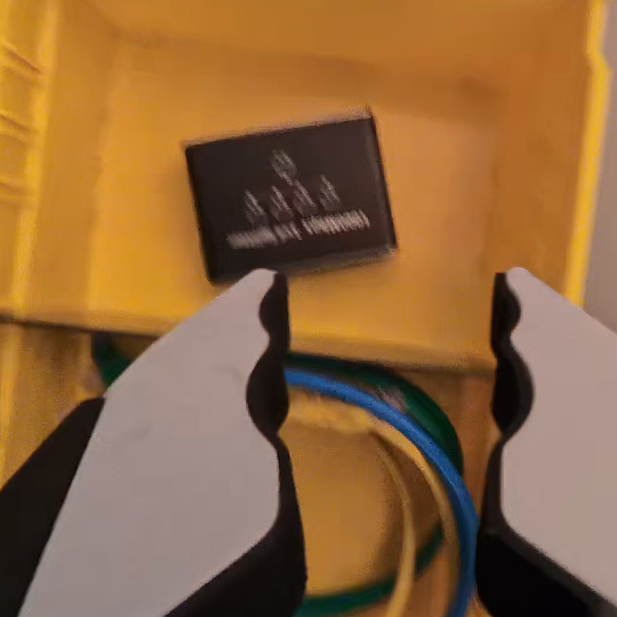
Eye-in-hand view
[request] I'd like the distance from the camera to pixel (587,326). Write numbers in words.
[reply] ten centimetres
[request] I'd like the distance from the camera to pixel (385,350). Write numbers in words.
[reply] twenty-five centimetres
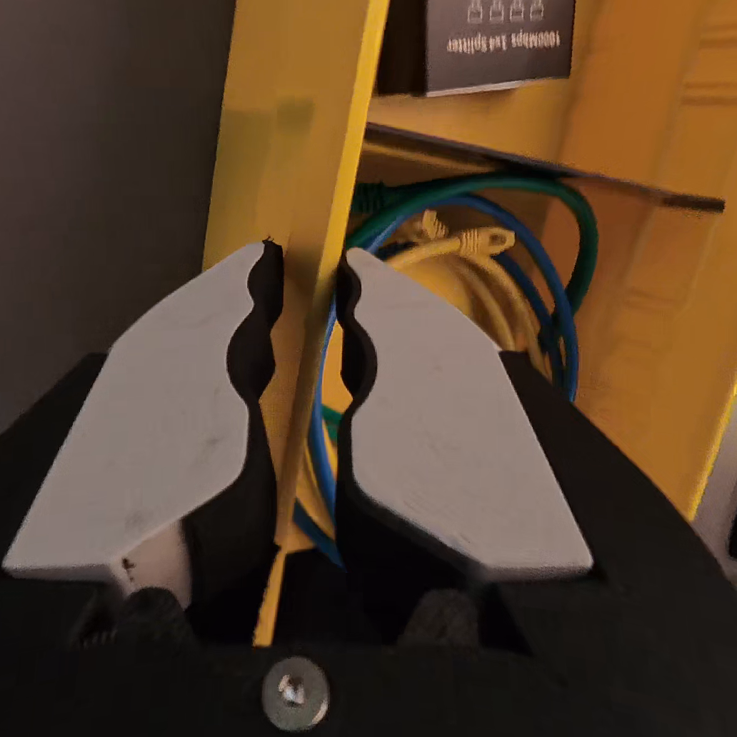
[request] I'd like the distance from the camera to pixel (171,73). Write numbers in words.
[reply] seventeen centimetres
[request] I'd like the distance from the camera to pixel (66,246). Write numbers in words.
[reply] eighteen centimetres
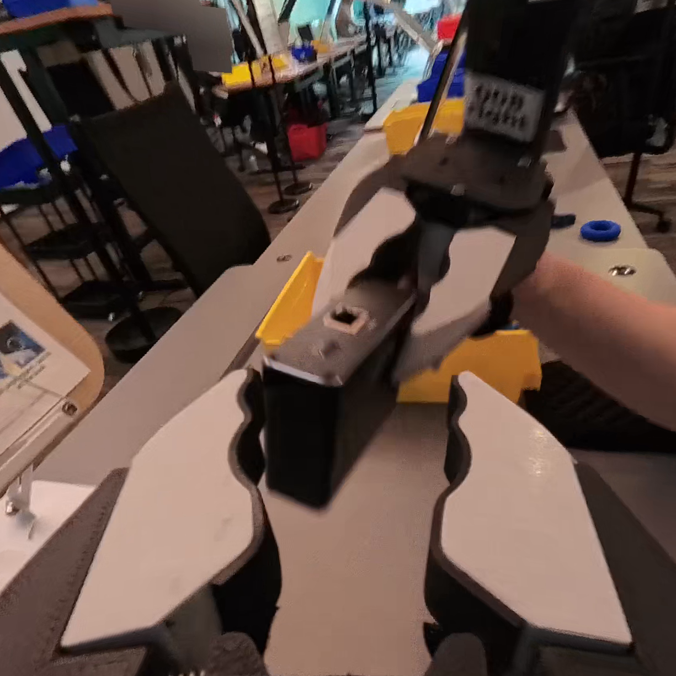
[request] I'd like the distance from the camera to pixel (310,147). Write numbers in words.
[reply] four hundred fifty-nine centimetres
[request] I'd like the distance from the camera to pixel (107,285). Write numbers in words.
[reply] two hundred sixty-one centimetres
